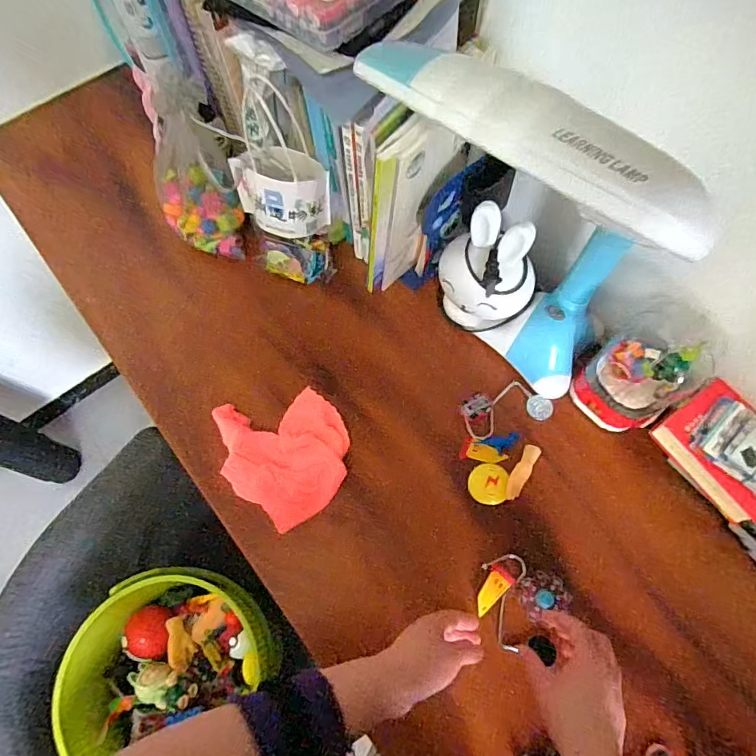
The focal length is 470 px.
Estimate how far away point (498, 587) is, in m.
0.540
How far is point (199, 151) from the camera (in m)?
0.593
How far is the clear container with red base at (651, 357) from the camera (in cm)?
54.6
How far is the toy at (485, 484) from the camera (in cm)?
58.2
